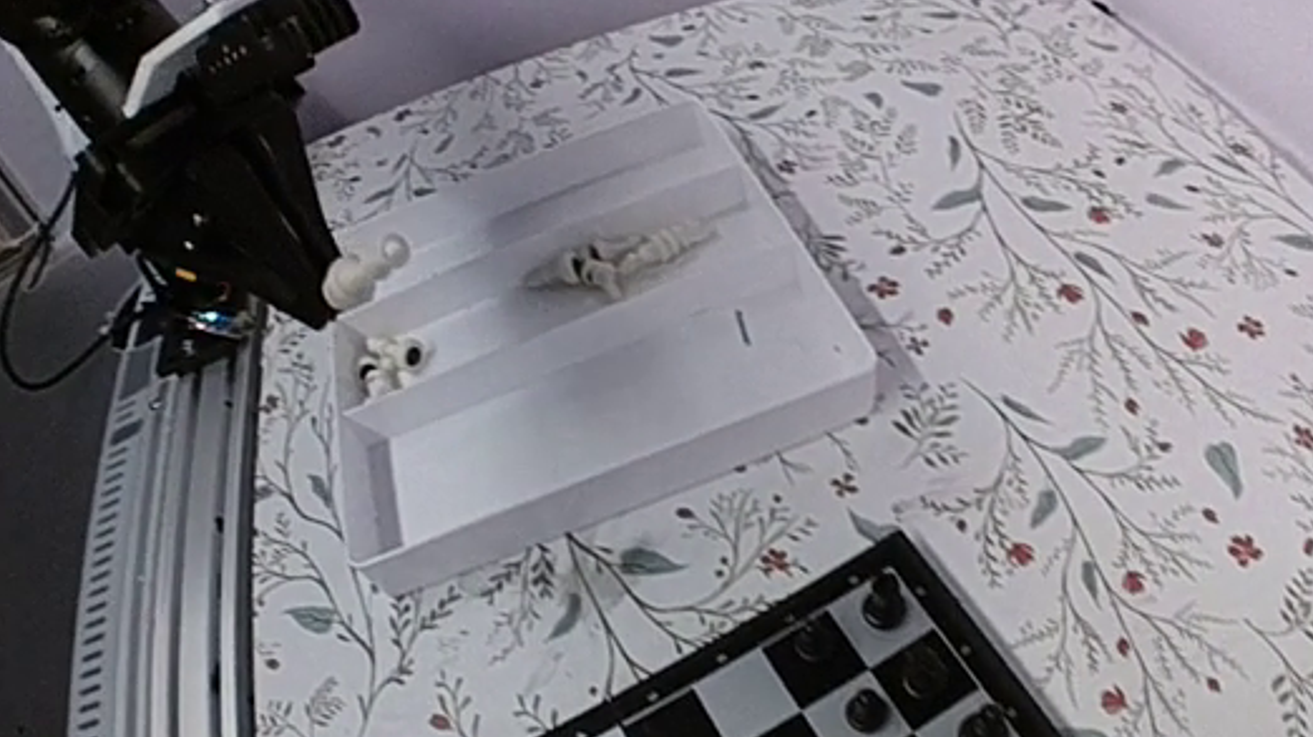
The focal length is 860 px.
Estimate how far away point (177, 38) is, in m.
0.220
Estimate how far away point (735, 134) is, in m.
0.569
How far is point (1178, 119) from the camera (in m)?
0.509
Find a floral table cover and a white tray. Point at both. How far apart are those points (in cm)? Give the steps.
Floral table cover: pixel (1173, 428), depth ≈ 37.6 cm
White tray: pixel (569, 406), depth ≈ 44.9 cm
Offset in the image plane ≈ 30.1 cm
Depth offset = 44.9 − 37.6 = 7.3 cm
Straight-line distance = √(offset in the image plane² + depth offset²) = √(30.1² + 7.3²) = 31.0 cm
